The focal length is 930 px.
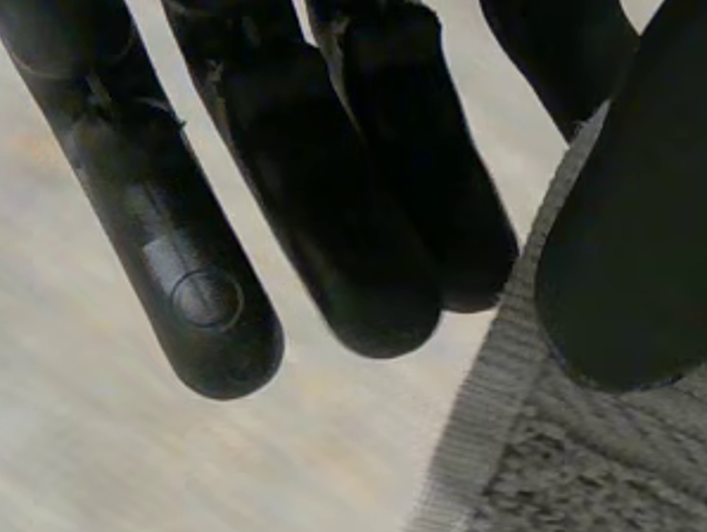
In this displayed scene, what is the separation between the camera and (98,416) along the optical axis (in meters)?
0.573

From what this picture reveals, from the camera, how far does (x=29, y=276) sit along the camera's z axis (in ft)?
1.876

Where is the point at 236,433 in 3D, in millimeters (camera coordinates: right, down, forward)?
(-70, 103, 577)

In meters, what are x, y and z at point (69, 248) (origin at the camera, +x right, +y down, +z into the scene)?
(-0.162, -0.008, 0.573)

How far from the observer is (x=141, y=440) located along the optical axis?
0.574 m

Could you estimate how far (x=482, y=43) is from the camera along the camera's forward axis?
1.936 ft

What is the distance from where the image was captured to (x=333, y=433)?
0.581 m

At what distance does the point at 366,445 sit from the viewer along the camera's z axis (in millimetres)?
582

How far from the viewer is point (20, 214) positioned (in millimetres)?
572

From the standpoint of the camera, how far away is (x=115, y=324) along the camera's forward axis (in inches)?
22.60

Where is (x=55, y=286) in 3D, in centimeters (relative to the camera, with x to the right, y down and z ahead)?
(-17.0, 1.4, 57.3)

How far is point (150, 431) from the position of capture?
57.5 centimetres
